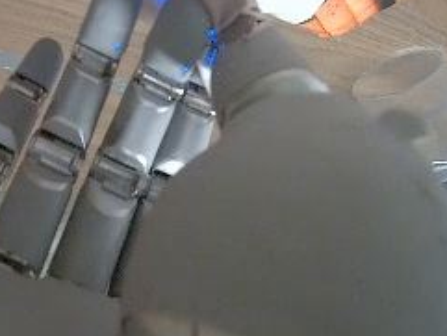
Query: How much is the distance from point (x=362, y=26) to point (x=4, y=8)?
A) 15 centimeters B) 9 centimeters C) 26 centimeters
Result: C
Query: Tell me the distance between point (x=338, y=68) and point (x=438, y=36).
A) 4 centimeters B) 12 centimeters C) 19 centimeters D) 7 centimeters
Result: D
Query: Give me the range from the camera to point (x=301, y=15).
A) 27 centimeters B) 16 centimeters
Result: A
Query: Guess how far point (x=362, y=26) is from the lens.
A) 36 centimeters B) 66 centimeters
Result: A
